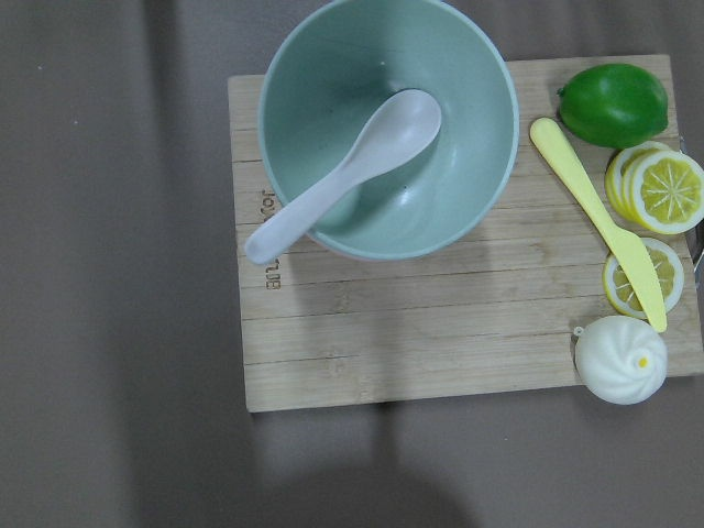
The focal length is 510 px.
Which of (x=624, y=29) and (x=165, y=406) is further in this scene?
(x=624, y=29)

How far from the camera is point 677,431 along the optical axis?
0.37m

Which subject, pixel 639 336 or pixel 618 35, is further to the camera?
pixel 618 35

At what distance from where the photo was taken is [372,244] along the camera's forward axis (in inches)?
11.03

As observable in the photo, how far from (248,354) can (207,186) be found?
4.91 inches

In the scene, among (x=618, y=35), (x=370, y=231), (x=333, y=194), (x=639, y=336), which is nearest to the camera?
(x=333, y=194)

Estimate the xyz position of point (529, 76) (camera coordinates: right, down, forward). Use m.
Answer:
(0.129, -0.136, 0.373)

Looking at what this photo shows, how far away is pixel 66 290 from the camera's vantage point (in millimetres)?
361

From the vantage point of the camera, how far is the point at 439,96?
29.9cm

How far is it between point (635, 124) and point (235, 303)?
0.29 metres

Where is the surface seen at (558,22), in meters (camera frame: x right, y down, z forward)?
(0.156, -0.183, 0.387)

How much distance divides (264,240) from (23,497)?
276 mm

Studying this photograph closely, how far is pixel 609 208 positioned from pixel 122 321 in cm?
35.6

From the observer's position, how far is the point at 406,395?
354 millimetres

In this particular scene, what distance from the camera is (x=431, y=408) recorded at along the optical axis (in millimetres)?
365

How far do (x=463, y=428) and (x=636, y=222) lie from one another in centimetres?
19.1

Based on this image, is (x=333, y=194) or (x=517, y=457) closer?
(x=333, y=194)

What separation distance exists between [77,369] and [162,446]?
0.265ft

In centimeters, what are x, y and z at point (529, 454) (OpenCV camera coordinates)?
(12.7, 13.8, 36.5)

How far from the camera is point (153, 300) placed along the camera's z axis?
36.2 centimetres

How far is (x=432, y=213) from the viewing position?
297 millimetres

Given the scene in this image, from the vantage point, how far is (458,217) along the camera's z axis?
0.28 metres

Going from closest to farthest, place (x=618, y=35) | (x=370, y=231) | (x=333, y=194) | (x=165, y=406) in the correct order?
(x=333, y=194)
(x=370, y=231)
(x=165, y=406)
(x=618, y=35)
